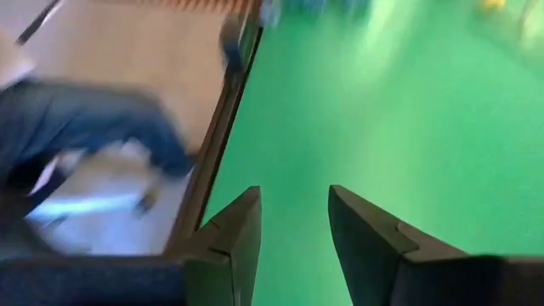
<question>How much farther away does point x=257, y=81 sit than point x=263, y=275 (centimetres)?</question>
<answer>11.5 cm</answer>
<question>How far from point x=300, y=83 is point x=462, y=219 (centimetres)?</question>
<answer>23.5 cm</answer>
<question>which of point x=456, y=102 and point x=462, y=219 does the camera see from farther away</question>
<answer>Point x=456, y=102</answer>
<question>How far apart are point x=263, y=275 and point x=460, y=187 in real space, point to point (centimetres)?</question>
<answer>22.1 cm</answer>
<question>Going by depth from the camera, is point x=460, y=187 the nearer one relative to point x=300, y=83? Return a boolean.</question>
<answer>True</answer>
